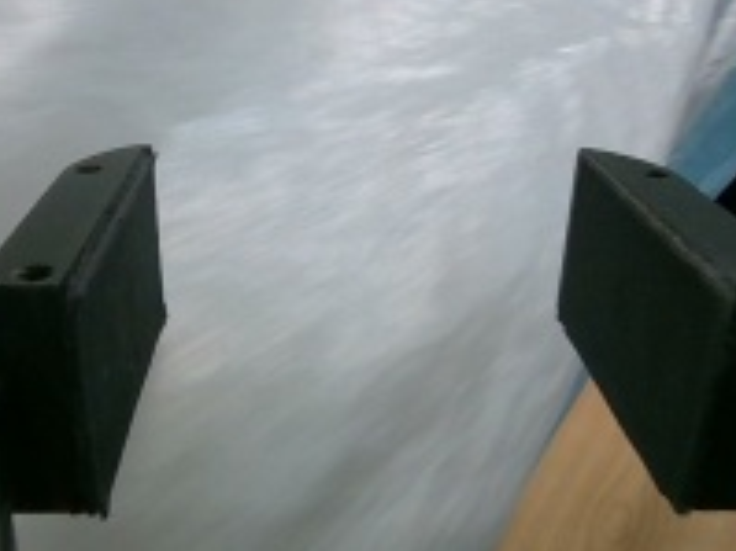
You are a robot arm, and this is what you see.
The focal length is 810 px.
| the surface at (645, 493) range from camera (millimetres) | 413 |
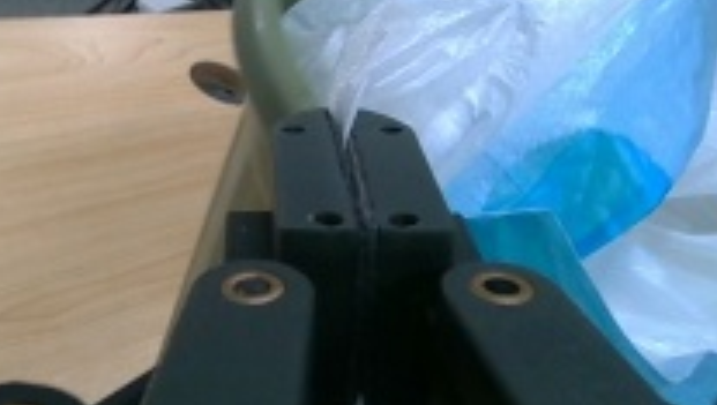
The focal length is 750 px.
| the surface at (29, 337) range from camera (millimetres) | 303 |
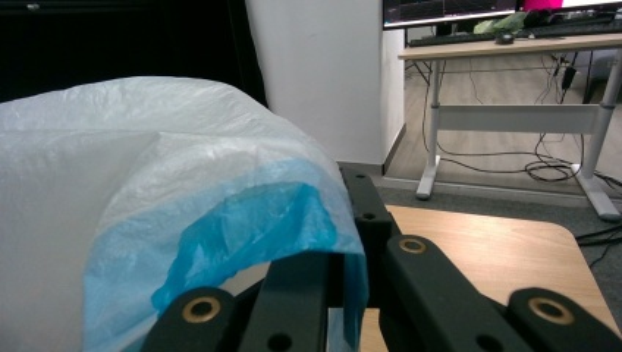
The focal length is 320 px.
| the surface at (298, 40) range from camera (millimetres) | 1746 |
